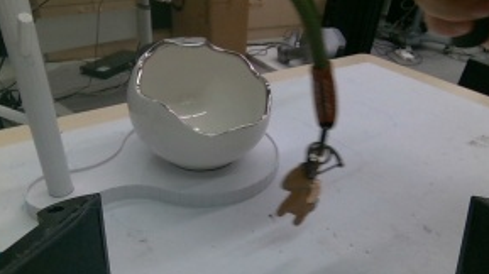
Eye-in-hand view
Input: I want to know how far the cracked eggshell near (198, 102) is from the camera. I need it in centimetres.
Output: 39.8 centimetres
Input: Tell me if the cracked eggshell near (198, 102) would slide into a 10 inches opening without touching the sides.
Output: Yes
